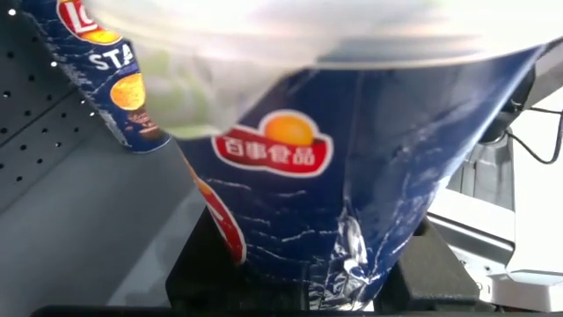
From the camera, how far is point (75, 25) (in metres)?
0.222

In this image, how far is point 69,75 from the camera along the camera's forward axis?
0.878ft

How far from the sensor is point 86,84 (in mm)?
270

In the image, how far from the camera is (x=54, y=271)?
0.847 feet

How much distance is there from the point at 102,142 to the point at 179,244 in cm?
16.5

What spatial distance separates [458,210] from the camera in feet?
1.421

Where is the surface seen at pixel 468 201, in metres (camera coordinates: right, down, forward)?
(0.287, 0.059, 0.442)

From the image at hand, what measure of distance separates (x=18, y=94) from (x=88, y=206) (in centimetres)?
12.0

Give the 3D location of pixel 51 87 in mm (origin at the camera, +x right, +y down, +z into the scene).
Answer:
(-230, -75, 290)

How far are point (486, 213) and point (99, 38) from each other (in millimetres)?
525

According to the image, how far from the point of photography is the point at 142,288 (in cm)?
25.2

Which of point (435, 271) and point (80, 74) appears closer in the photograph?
point (435, 271)

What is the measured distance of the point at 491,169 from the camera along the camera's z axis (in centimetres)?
49.8

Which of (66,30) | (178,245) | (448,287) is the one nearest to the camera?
(448,287)

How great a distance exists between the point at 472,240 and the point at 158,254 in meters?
0.415

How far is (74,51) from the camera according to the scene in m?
0.242

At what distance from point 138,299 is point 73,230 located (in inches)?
3.95

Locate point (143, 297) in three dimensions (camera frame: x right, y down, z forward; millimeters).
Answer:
(-117, 115, 248)

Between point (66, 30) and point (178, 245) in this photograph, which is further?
point (178, 245)

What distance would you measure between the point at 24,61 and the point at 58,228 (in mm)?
157

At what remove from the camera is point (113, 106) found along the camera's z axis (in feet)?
0.946

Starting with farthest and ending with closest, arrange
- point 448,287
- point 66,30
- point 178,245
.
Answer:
point 178,245, point 66,30, point 448,287
